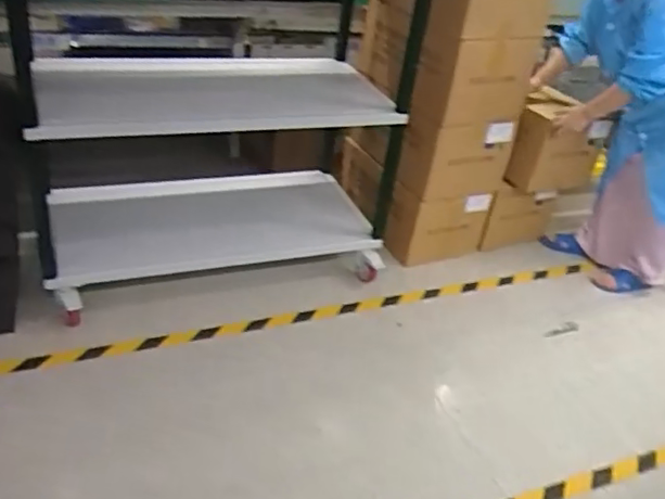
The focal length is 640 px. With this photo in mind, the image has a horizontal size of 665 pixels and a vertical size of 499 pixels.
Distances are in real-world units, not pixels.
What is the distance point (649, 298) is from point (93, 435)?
1.80 m

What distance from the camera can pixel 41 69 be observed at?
71.30 inches

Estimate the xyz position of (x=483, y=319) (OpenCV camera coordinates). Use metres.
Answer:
(0.460, 0.213, 1.962)

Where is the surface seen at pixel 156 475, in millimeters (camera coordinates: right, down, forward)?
(-376, 483, 1375)

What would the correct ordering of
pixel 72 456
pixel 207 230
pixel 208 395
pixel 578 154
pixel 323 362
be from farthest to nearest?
1. pixel 578 154
2. pixel 207 230
3. pixel 323 362
4. pixel 208 395
5. pixel 72 456

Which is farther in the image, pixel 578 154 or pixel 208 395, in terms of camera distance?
pixel 578 154

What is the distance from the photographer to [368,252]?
2.03 meters

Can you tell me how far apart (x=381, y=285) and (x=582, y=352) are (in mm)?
649

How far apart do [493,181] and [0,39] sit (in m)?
1.78

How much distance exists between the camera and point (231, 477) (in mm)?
1398

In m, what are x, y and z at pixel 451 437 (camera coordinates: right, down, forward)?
(0.296, 0.467, 1.594)

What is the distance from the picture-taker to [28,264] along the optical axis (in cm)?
194.8

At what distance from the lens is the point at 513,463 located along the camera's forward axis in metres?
1.53

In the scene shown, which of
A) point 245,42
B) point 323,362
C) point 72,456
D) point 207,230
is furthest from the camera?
point 245,42

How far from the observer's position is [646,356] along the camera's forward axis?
6.392 feet

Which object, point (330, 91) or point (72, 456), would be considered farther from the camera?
point (330, 91)

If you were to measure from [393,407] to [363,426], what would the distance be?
112 mm

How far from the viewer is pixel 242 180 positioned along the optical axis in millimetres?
2274

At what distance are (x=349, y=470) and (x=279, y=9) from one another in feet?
5.02

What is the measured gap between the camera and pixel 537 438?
160.6 centimetres

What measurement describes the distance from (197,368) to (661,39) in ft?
5.07

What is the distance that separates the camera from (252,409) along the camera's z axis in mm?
1568

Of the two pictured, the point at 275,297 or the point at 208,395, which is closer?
the point at 208,395
